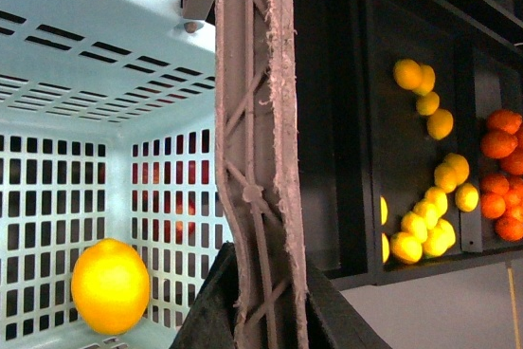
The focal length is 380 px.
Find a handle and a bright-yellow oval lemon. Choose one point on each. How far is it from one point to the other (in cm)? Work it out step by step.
Handle: at (254, 131), depth ≈ 7.7 cm
Bright-yellow oval lemon: at (111, 286), depth ≈ 31.1 cm
Offset across the image ≈ 14.1 cm
Depth offset = 31.1 − 7.7 = 23.4 cm
Total distance = √(offset across the image² + depth offset²) = √(14.1² + 23.4²) = 27.3 cm
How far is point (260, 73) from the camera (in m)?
0.076
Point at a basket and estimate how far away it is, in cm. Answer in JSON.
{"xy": [13, 176], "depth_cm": 31.4}
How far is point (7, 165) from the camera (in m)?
0.310
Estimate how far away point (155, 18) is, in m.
0.171
